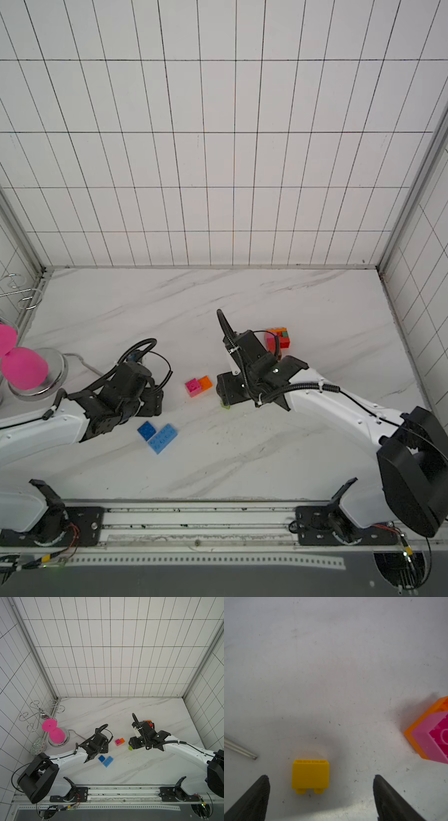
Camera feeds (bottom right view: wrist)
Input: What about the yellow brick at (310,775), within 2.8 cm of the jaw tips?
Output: yes
